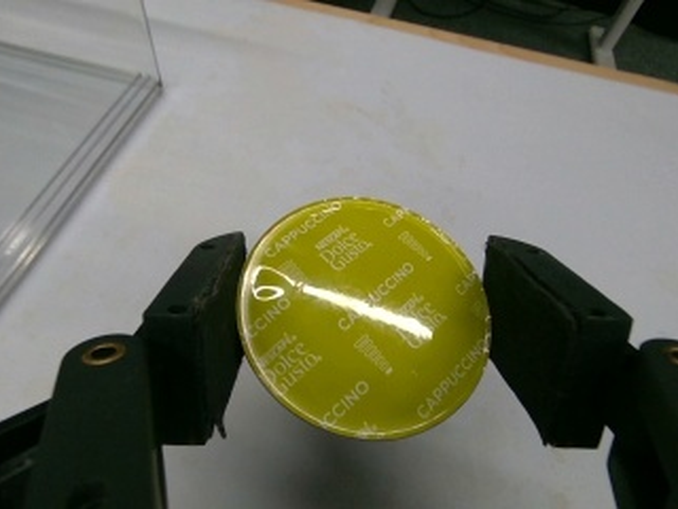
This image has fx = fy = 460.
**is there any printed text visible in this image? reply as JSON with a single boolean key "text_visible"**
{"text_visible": true}

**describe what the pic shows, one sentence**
A black two-fingered gripper has a round, shiny yellow-green Nescafé Dolce Gusto cappuccino capsule between its fingers, with a clear glass or plastic object at the left.

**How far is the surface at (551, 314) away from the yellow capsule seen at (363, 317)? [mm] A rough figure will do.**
32mm

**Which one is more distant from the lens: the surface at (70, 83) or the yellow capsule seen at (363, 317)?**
the surface at (70, 83)

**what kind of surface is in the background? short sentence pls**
It's a white tabletop with a light wood-coloured edge.

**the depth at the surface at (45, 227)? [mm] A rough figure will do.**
170mm

